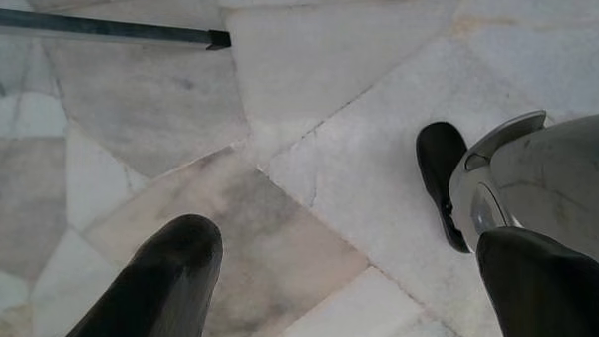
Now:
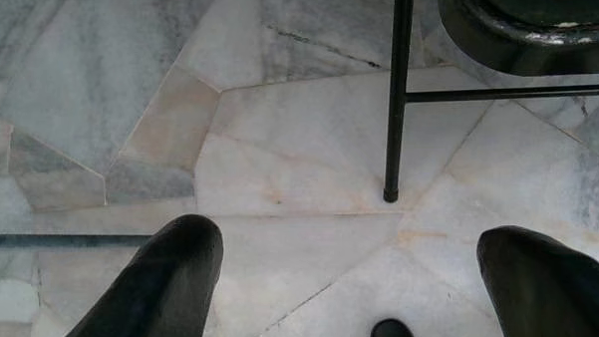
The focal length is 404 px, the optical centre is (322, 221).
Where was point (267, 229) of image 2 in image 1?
[299, 22]
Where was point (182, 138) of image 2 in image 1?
out of view
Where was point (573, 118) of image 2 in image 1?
out of view
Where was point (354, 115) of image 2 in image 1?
out of view
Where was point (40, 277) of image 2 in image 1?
[61, 89]
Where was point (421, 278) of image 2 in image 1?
[477, 76]
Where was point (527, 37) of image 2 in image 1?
out of view
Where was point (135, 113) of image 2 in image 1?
out of view
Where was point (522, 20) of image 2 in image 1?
out of view
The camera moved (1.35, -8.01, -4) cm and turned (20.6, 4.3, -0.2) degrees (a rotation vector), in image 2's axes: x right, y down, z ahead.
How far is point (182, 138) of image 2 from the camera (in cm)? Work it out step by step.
Match in image 1: out of view, so can't triangulate
Estimated depth ≈ 71.9 cm
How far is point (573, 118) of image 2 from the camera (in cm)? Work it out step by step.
Match in image 1: out of view, so can't triangulate
Estimated depth ≈ 65.2 cm
